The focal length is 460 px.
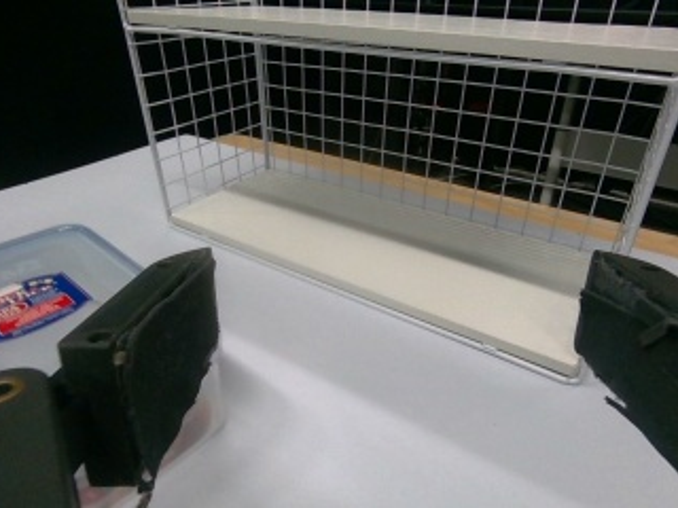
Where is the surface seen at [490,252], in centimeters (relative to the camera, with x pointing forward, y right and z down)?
(40.8, 13.5, -0.1)

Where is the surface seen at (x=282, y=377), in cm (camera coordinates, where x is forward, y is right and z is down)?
(29.9, -3.6, 8.0)

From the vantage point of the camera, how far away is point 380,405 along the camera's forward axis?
11.02 inches

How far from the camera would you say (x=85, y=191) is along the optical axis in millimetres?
554

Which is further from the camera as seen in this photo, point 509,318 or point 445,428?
point 509,318

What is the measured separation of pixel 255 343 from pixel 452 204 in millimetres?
279

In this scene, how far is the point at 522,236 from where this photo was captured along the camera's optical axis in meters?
0.430

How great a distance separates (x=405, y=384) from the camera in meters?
0.294

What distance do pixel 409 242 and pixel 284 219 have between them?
129 millimetres

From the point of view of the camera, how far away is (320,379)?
0.978 feet

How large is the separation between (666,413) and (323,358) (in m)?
0.256

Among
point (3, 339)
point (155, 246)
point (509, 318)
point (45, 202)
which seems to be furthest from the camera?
point (45, 202)

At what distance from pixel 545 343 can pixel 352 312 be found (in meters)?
0.139

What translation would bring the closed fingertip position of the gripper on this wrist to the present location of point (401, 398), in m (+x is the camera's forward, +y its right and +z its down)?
(0.172, 0.027, 0.083)

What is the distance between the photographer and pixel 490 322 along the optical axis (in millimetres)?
326

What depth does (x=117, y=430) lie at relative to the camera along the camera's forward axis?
0.210 ft

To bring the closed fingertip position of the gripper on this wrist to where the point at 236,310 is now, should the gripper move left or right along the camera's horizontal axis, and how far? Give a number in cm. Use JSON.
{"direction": "left", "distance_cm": 9.1}

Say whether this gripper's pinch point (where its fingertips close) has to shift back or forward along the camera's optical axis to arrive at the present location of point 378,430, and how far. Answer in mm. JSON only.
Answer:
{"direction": "forward", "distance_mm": 152}

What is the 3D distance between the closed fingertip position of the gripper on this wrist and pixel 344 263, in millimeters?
283

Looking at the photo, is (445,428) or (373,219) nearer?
(445,428)

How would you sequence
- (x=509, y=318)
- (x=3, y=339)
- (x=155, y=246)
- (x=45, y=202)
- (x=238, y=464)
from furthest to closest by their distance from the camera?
1. (x=45, y=202)
2. (x=155, y=246)
3. (x=509, y=318)
4. (x=3, y=339)
5. (x=238, y=464)

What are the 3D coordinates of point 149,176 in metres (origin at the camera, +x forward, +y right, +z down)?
(0.594, -0.242, -0.099)

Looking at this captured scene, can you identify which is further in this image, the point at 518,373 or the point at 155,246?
the point at 155,246

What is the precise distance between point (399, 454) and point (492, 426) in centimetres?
5.9

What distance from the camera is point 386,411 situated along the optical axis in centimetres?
27.6

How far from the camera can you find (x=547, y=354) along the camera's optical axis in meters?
0.297

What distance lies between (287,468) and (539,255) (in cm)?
28.2
